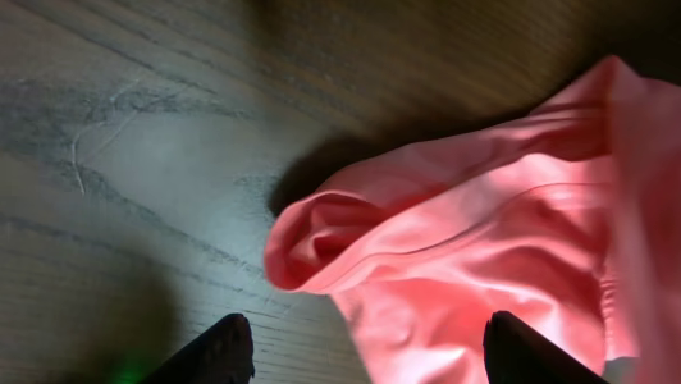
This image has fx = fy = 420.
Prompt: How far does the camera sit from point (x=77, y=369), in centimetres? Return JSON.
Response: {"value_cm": 20.8}

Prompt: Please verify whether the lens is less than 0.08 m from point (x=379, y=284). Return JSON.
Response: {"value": false}

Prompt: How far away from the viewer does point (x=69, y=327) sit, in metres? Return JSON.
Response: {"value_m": 0.197}

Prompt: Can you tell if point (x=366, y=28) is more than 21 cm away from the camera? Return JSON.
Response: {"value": false}

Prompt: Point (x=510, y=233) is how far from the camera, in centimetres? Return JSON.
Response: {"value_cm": 19.1}

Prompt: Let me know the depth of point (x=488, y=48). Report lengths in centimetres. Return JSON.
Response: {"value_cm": 17.3}

